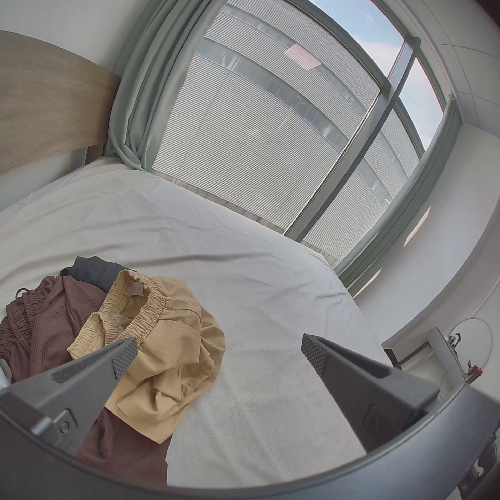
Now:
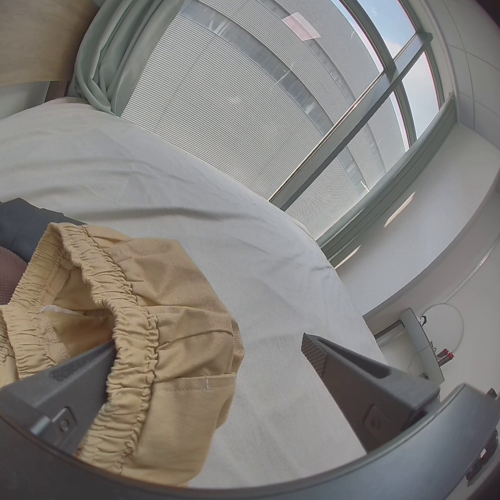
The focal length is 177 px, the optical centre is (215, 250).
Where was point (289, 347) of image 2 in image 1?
[275, 359]
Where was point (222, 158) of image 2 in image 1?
[238, 199]
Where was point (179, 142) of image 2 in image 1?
[200, 189]
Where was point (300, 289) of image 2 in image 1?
[298, 315]
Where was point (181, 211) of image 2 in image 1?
[197, 257]
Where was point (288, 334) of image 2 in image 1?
[277, 349]
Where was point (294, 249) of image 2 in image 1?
[302, 279]
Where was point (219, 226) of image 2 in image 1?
[227, 265]
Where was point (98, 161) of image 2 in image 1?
[137, 220]
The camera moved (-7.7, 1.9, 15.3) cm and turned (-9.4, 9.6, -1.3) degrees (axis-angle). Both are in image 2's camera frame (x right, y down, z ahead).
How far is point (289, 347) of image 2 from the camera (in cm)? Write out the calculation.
Match in image 1: (275, 359)
Lens distortion: too large to triangulate
Depth by eye ≈ 33.9 cm
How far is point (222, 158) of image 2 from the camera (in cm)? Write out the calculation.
Match in image 1: (238, 199)
Lens distortion: too large to triangulate
Depth by eye ≈ 111.8 cm
